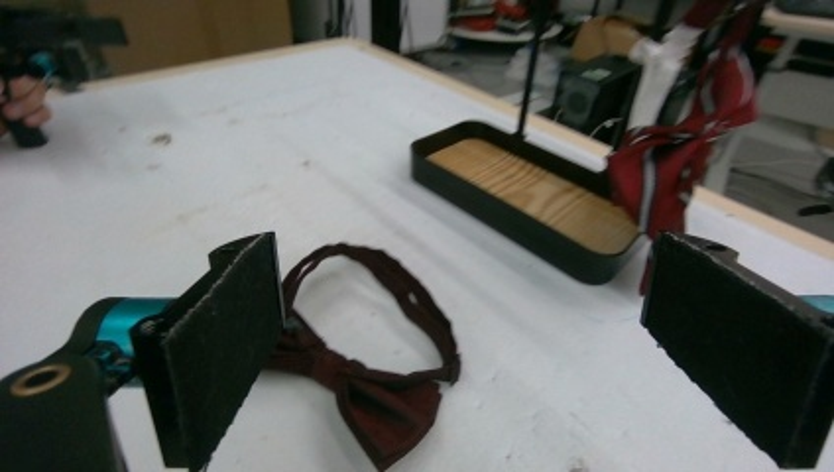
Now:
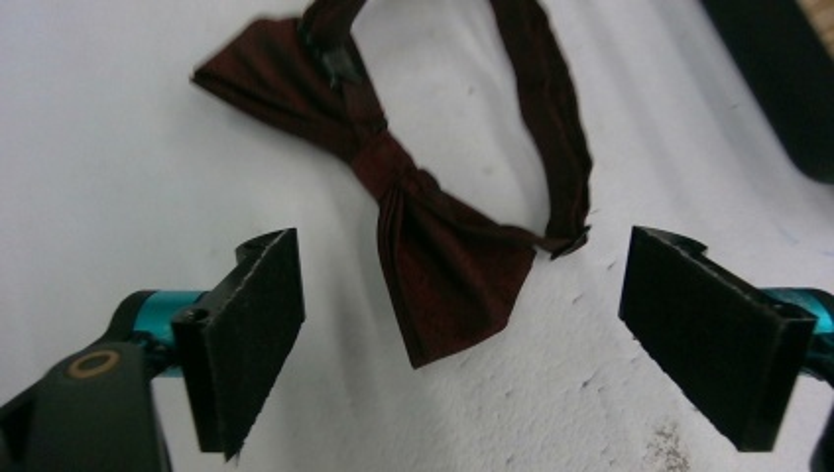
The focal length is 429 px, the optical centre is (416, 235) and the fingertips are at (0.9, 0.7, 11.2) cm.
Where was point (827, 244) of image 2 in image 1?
[621, 315]
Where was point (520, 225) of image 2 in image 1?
[423, 369]
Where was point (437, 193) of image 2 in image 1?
[365, 369]
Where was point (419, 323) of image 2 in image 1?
[373, 438]
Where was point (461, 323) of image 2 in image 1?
[400, 433]
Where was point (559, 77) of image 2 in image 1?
[415, 288]
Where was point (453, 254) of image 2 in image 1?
[384, 398]
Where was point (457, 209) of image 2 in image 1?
[382, 375]
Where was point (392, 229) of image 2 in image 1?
[343, 397]
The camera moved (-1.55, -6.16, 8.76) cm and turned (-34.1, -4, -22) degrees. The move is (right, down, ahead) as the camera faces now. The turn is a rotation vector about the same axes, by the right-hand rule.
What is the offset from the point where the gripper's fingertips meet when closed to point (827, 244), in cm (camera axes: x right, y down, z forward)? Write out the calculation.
Match in image 1: (621, 315)
Lens distortion: small
Without the rotation = (621, 315) rotated by (34.1, 4, 22) degrees = (665, 139)
Parallax in x = 665 - 827 = -162 px
Pixels from centre = 665 - 416 = 249 px
Depth = (focal length · move right - pixels from centre · move ahead) / parallax = (429 · (-1.55) - 249 · 8.76) / (-162) = (-664.95 - 2181.24) / (-162) = -2846.19 / (-162) = 17.6 cm
Right of the camera = (x - centre x) · depth / focal length = (827 - 416) · 17.6 / 429 = 16.9 cm
Down from the camera = (y - centre y) · depth / focal length = (244 - 235) · 17.6 / 429 = 0.4 cm
Offset = (right, down, depth) - fingertips = (16.9, 0.4, 17.6) - (0.9, 0.7, 11.2) = (16.0, -0.3, 6.4) cm
Between the fingers? no
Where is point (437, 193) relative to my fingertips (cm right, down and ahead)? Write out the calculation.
Match in image 1: (365, 369)
Lens distortion: small
Without the rotation = (365, 369) rotated by (34.1, 4, 22) degrees = (399, 89)
Parallax in y = 89 - 193 = -104 px
Pixels from centre = 89 - 235 = -146 px
Depth = (focal length · move down - pixels from centre · move ahead) / parallax = (429 · (-6.16) - (-146) · 8.76) / (-104) = (-2642.64 - (-1278.96)) / (-104) = -1363.68 / (-104) = 13.1 cm
Right of the camera = (x - centre x) · depth / focal length = (437 - 416) · 13.1 / 429 = 0.6 cm
Down from the camera = (y - centre y) · depth / focal length = (193 - 235) · 13.1 / 429 = -1.3 cm
Offset = (right, down, depth) - fingertips = (0.6, -1.3, 13.1) - (0.9, 0.7, 11.2) = (-0.3, -2.0, 1.9) cm
Between the fingers? no
